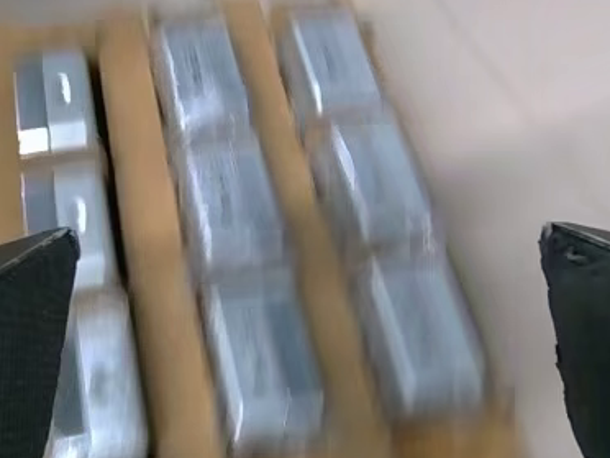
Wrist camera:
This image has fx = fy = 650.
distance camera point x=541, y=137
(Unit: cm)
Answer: 28.0cm
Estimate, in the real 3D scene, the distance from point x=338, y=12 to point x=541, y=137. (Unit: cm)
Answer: 10.7cm
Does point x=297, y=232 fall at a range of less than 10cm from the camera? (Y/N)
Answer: N
